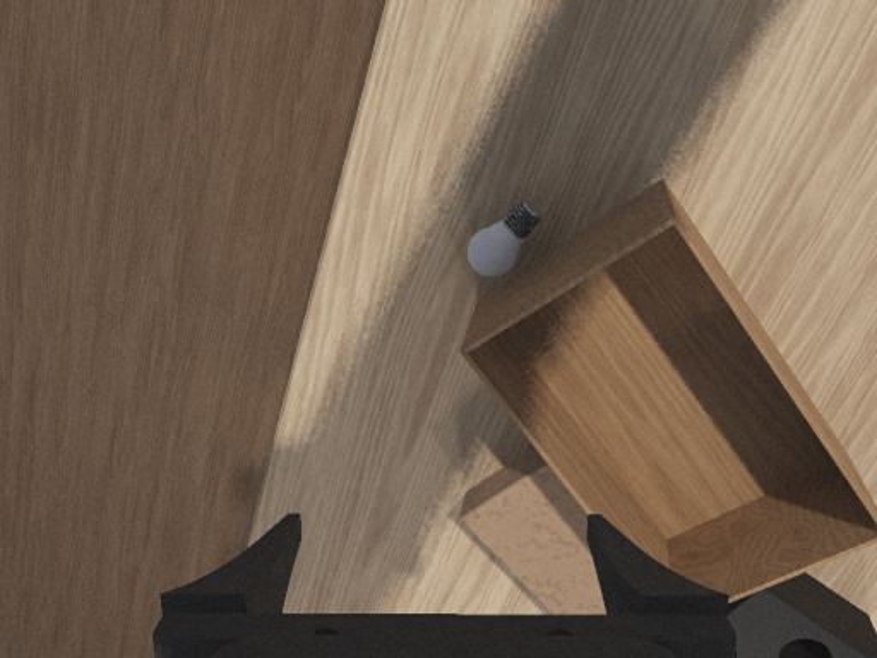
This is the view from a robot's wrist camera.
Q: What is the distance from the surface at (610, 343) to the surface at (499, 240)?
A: 2.7 inches
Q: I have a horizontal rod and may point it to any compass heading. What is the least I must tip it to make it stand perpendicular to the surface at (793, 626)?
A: 90°
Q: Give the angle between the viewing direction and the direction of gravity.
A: 26°
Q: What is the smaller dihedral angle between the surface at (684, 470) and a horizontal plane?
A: 0°
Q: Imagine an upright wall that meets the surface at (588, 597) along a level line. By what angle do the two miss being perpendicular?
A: 0°
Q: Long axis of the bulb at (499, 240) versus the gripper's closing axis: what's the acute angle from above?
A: 50°
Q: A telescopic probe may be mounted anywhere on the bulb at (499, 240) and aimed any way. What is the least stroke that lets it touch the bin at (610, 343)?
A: 0.2 inches
